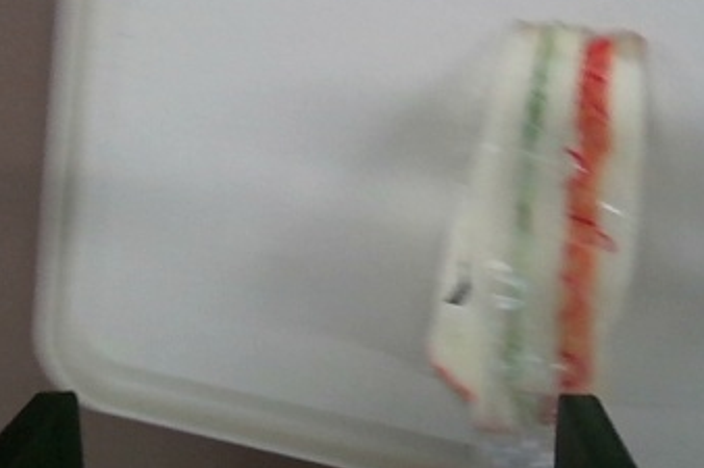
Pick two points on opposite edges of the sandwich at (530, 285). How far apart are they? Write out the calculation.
True size ≈ 15.0 cm
Edges: (494, 431), (594, 34)
Size in pixels = √((594 - 494)² + (431 - 34)²) = 409 px
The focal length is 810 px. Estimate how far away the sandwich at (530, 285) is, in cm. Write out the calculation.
Depth = focal length · true size / size in pixels = 810 · 15.0 / 409 = 29.7 cm
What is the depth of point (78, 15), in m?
0.32
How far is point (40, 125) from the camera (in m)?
0.34
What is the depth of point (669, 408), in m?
0.33
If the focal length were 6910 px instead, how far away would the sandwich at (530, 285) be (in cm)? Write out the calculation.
Depth = focal length · true size / size in pixels = 6910 · 15.0 / 409 = 253.4 cm
